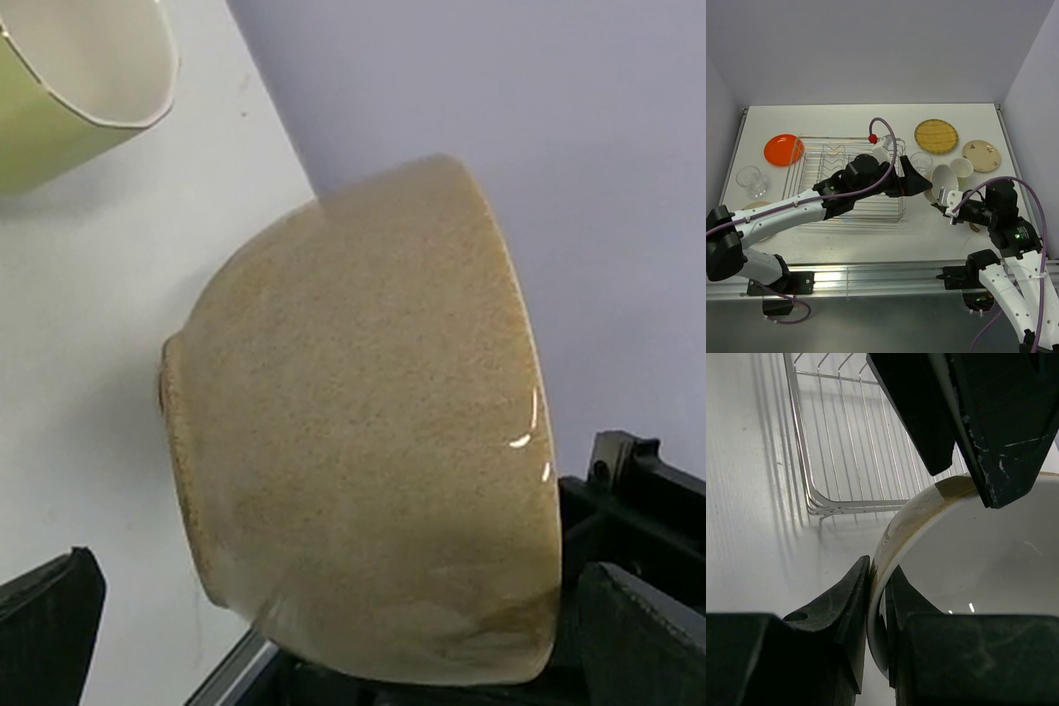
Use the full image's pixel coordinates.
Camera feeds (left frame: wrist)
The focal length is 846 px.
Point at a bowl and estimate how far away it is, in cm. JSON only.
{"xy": [373, 410], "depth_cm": 13.9}
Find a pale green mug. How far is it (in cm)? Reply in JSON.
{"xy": [7, 63], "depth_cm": 28.1}
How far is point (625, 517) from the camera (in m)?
0.211
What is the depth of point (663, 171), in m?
0.518
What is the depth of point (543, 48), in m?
0.512
